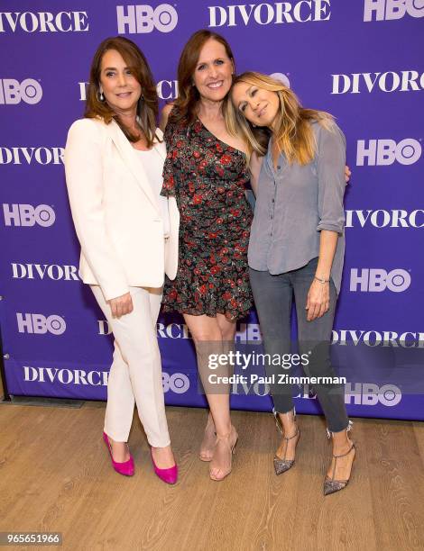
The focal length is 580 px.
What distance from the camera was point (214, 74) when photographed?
7.30ft

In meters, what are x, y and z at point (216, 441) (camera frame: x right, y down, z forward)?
(0.02, 0.78, 2.72)

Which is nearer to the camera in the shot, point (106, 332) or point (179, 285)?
point (179, 285)

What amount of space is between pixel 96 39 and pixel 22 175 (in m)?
0.76

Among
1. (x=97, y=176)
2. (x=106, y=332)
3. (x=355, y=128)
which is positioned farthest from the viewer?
(x=106, y=332)

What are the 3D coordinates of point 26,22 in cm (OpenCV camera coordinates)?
(-86, -118, 270)

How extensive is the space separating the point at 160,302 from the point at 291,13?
138 cm

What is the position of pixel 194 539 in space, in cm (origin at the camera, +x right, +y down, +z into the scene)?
(-7, 100, 218)

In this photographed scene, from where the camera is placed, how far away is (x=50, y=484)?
98.7 inches

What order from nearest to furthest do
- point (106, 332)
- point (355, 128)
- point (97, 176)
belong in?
point (97, 176) < point (355, 128) < point (106, 332)

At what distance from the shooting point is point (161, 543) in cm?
216

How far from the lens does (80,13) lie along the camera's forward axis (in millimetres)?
2648

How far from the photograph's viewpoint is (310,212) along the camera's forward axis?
2205 mm

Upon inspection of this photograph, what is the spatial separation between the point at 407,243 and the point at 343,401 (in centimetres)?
82

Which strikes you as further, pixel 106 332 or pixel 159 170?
pixel 106 332

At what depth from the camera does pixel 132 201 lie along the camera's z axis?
2.21 metres

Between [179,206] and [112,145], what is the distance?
0.37 m

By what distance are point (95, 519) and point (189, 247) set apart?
115 cm

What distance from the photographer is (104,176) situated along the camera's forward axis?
2.17 m

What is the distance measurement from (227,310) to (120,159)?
768mm

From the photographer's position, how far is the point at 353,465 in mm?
2596

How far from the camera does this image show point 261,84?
2162 mm

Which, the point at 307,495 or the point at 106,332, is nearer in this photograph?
the point at 307,495
